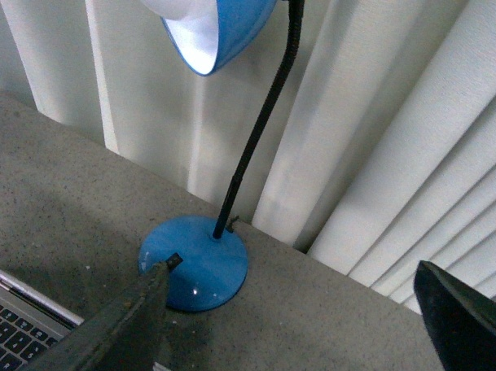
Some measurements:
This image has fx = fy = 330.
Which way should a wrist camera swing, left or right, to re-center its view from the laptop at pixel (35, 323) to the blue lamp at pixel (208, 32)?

Right.

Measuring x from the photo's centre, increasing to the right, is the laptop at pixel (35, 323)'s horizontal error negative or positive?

Negative.

